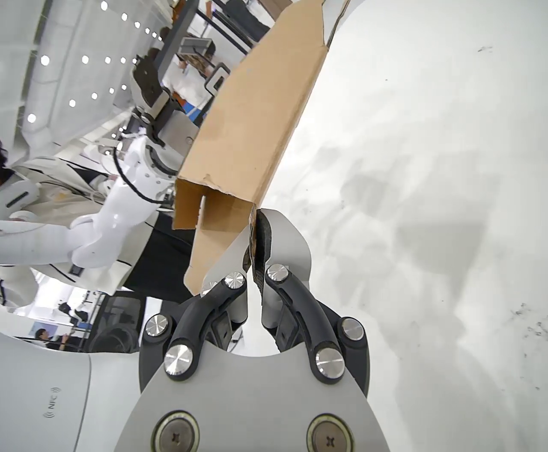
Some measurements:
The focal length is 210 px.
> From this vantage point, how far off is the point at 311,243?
It's roughly 27.9 centimetres from the lens.
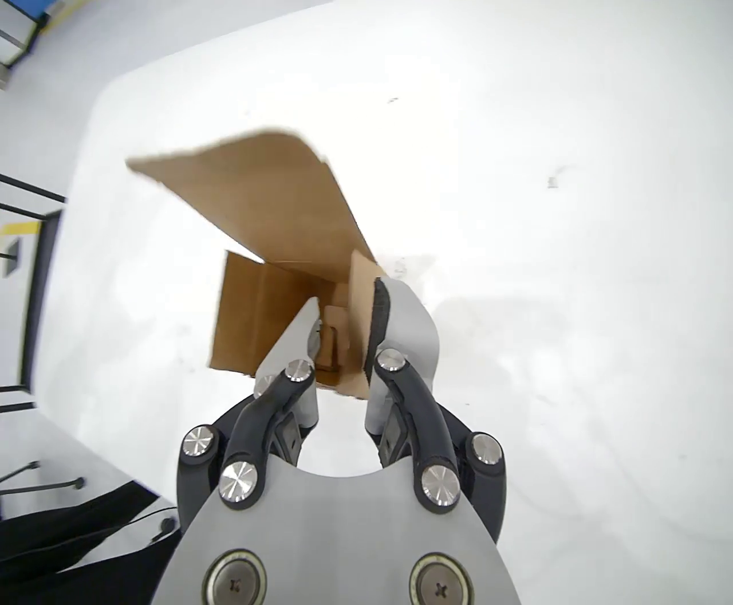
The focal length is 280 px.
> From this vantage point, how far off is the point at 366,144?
It's roughly 25.8 centimetres from the lens.
